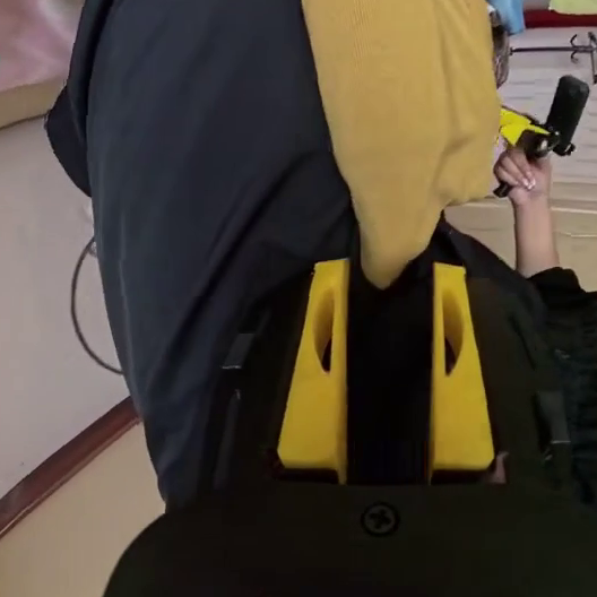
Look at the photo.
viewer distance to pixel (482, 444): 0.06 m
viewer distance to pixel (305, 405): 0.08 m
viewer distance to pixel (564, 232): 1.15 m
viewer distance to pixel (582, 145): 1.70 m
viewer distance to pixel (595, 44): 1.19 m
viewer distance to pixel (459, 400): 0.07 m
